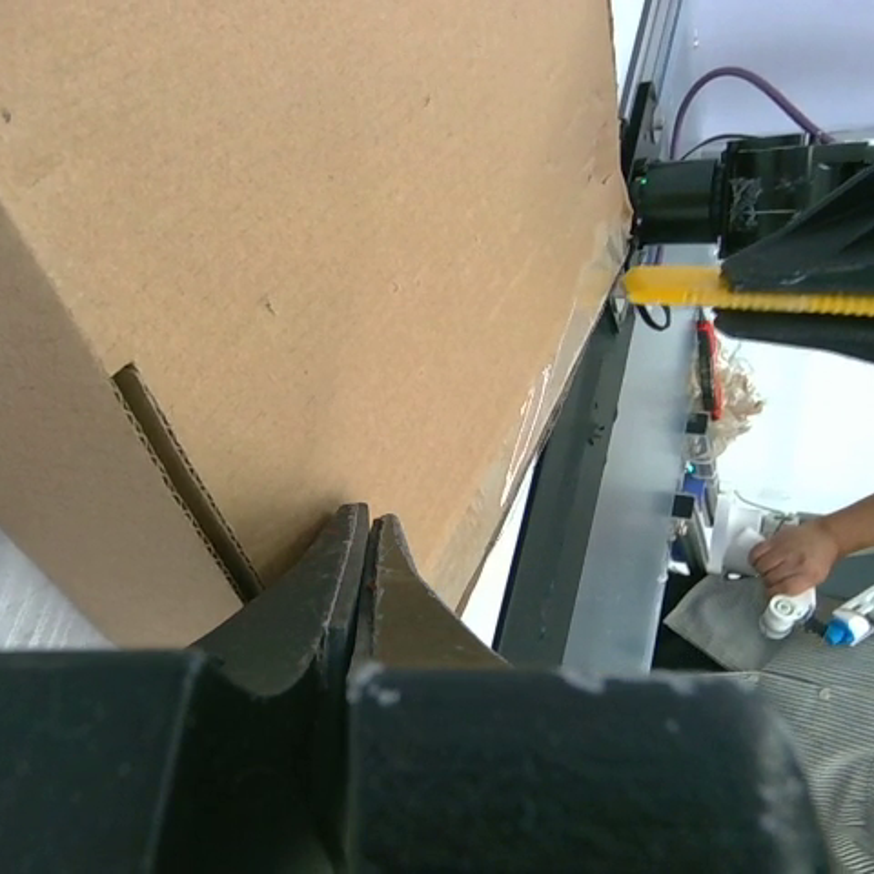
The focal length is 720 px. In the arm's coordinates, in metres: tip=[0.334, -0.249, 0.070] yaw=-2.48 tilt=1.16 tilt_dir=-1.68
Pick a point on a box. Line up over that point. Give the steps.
Box: at (197, 274)
Where the gripper would land: (346, 524)
Gap right in the image ~ -0.036 m
Gap up in the image ~ 0.050 m
Image right, in the arm's axes = (cos(yaw), sin(yaw)) = (cos(-2.48), sin(-2.48)) = (-0.789, -0.614)
Image up, in the arm's axes = (-sin(yaw), cos(yaw)) = (0.614, -0.789)
Move = gap right * image right + gap up * image up = -0.036 * (-0.789, -0.614) + 0.050 * (0.614, -0.789) = (0.059, -0.017) m
Goal = tip + move = (0.334, -0.249) + (0.059, -0.017) = (0.393, -0.266) m
Length of the move = sqrt(0.059**2 + (-0.017)**2) = 0.061 m
Lined up before moving (within 0.02 m)? 0.061 >= 0.02, so no
